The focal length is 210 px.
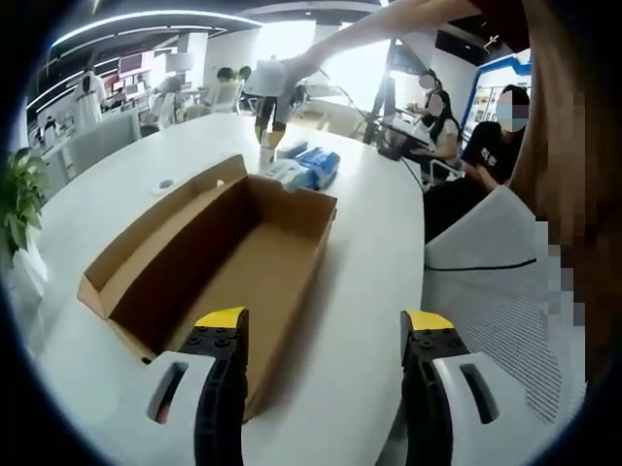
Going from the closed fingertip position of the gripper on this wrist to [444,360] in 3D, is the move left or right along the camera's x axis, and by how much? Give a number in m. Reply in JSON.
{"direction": "right", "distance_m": 0.050}

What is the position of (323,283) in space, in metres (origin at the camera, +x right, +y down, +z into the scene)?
(0.005, 0.083, 0.288)

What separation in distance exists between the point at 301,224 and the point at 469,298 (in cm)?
29.0

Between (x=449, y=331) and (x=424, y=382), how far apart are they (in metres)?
0.033

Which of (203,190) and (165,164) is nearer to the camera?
(203,190)

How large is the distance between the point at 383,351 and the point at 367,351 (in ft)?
0.071

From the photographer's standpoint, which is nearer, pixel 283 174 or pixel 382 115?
pixel 283 174

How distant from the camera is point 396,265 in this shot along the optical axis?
0.337 metres

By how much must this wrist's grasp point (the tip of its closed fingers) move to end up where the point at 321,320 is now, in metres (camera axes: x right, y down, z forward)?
(0.004, 0.070, 0.119)

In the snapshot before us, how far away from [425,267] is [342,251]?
17.8 centimetres

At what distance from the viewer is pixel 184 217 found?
31.1 cm

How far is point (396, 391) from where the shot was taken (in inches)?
6.93

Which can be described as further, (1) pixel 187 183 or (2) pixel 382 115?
(2) pixel 382 115

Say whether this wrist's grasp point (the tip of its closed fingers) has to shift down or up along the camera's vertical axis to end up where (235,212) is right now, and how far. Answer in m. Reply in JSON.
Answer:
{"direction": "up", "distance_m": 0.073}

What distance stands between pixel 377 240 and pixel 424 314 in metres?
0.287

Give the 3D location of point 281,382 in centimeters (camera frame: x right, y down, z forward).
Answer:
(-4.2, 17.0, 17.5)

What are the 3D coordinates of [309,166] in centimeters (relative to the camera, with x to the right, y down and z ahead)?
(-2.2, -12.9, 43.2)

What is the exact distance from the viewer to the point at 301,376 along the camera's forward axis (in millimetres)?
185

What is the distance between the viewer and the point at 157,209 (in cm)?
28.4

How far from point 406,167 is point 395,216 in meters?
0.394

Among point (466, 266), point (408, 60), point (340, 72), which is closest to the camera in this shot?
point (466, 266)

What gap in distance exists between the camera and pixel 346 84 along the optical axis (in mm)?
3776

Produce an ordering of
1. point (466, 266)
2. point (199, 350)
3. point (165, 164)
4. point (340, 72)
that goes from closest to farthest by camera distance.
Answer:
point (199, 350)
point (466, 266)
point (165, 164)
point (340, 72)

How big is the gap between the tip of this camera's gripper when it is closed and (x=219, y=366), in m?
0.077

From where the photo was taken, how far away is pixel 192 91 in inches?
100.96

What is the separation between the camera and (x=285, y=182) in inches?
13.78

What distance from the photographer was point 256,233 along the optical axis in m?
0.332
